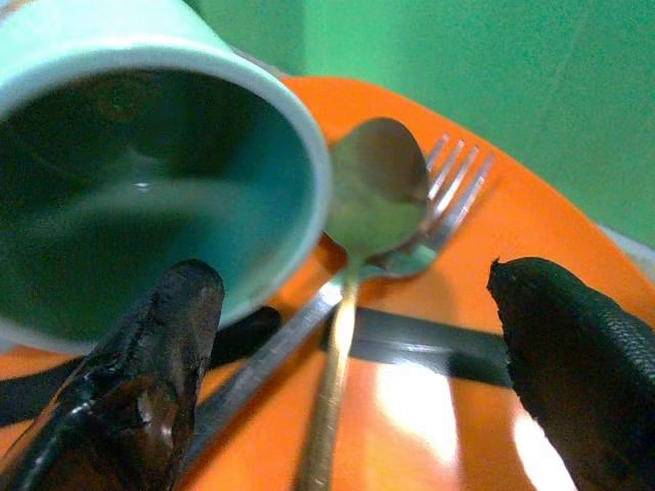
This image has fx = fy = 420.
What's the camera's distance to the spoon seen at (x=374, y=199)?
14.8 cm.
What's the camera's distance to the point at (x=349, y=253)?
14.5 cm.
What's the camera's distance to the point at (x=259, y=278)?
12.3 cm.
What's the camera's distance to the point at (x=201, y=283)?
8.6 cm.
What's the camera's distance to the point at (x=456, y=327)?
13.5 cm.
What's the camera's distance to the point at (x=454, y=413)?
11.6 cm.
